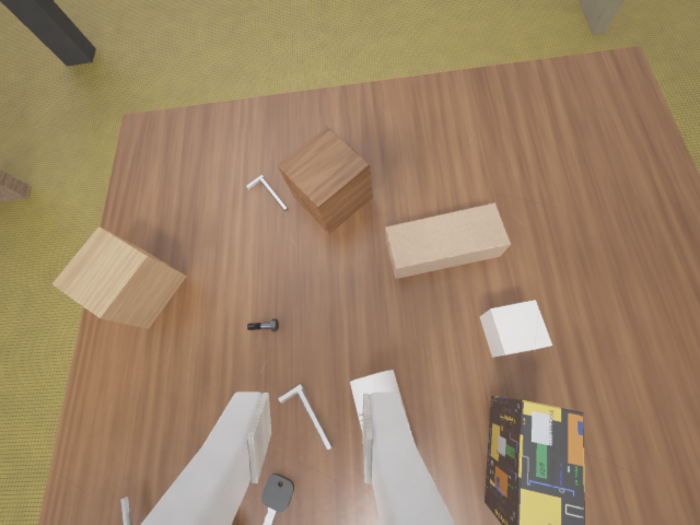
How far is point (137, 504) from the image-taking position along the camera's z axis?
25.8cm

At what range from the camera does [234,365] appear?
28.4 centimetres

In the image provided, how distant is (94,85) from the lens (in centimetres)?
148.8

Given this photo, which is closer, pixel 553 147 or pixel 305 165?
pixel 305 165

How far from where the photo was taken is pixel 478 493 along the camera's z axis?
0.236 m

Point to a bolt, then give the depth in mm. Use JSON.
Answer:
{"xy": [268, 325], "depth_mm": 284}

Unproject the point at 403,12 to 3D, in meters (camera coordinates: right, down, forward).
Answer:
(0.220, -1.037, 1.426)

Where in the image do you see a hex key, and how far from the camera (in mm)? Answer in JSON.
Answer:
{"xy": [310, 411], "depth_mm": 261}

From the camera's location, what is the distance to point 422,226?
0.274 meters

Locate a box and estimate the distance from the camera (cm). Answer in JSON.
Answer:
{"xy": [535, 464], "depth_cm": 18.3}

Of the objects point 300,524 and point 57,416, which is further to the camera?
point 57,416

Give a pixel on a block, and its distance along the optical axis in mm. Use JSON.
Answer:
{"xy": [514, 328], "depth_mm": 239}

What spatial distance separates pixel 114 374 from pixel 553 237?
39.0 centimetres

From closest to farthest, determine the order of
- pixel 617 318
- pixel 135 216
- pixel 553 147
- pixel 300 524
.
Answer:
pixel 300 524
pixel 617 318
pixel 553 147
pixel 135 216

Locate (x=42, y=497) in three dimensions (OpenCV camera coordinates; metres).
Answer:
(-0.865, 0.659, 0.966)

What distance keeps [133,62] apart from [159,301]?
1.704 metres

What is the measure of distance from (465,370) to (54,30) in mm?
1994

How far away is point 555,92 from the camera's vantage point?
0.336m

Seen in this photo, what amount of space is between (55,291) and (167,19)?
1294 mm

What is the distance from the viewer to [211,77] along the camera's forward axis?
142.7 centimetres

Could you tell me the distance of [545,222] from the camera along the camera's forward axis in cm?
29.4
